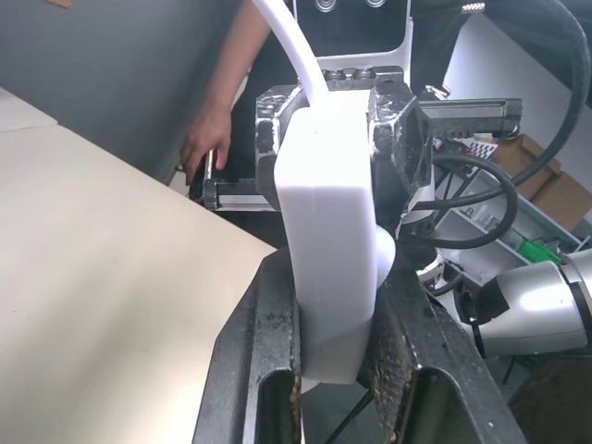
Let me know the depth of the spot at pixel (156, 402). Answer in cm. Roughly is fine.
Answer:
Somewhere near 25 centimetres.
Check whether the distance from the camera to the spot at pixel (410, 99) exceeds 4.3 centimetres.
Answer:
yes
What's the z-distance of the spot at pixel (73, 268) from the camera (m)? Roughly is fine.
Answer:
It's about 0.31 metres away.
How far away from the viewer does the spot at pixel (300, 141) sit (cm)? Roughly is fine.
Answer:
Somewhere near 6 centimetres.
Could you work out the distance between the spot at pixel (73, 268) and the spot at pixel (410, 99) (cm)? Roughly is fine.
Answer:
Straight line: 33 centimetres.
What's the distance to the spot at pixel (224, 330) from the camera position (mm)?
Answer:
It's about 64 millimetres away.
